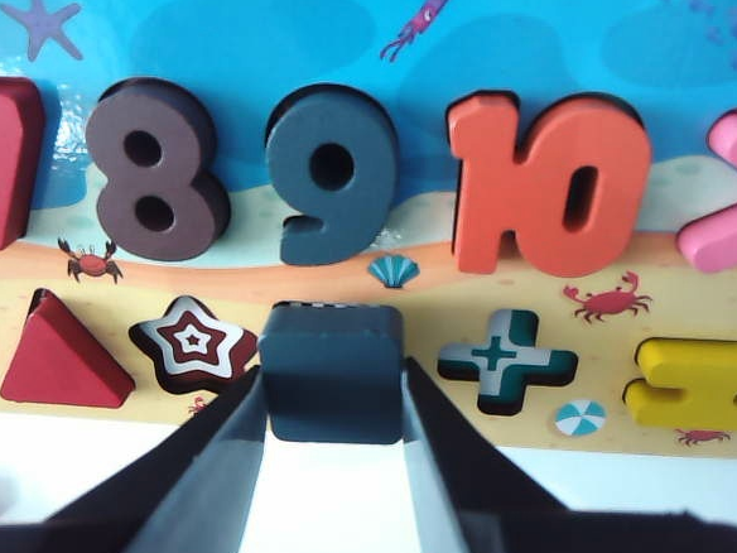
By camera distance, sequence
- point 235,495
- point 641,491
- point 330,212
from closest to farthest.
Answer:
point 235,495 → point 330,212 → point 641,491

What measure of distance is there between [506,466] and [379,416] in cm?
4.9

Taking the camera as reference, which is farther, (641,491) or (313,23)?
(641,491)

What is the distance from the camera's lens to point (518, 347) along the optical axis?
151 millimetres

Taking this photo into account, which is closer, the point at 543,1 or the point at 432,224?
the point at 543,1

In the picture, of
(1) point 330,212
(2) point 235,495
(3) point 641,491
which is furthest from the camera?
(3) point 641,491

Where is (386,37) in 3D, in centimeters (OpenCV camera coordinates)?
(0.4, -4.7, 11.3)

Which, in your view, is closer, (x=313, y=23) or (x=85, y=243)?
(x=313, y=23)

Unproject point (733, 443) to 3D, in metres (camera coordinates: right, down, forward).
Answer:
(0.101, 0.046, 0.159)

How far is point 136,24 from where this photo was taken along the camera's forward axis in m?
0.12

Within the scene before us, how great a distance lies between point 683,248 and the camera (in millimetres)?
129

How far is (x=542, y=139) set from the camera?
114 mm

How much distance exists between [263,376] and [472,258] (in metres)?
0.05

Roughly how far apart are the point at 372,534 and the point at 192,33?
0.15 metres

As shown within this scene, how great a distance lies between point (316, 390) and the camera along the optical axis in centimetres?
12.0

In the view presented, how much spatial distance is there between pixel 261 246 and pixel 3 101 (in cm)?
6.1

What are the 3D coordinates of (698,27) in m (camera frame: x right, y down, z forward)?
(0.062, -0.047, 0.108)

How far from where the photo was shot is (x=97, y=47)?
11.9cm

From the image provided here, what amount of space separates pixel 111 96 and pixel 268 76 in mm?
32

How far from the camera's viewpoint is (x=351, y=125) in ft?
0.38

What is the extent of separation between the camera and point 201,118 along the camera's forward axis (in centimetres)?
12.2

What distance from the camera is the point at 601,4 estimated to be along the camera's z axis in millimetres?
107
